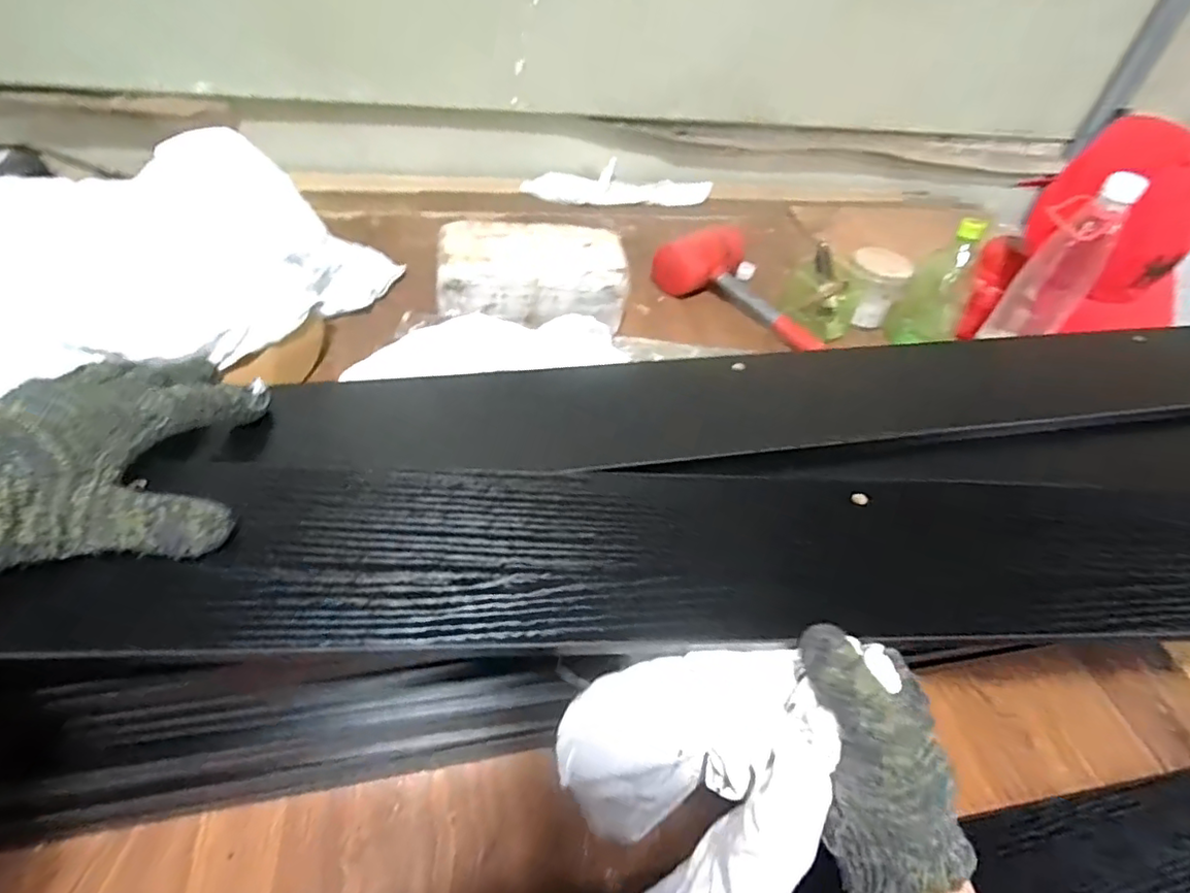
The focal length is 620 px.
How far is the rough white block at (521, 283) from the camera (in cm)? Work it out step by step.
Edge pixels: (436, 269), (629, 281)
Physical size ≈ 24.0 cm
Size in pixels = √((629 - 436)² + (281 - 269)²) = 193 px
Depth = focal length · physical size / size in pixels = 620 · 24.0 / 193 = 77.1 cm
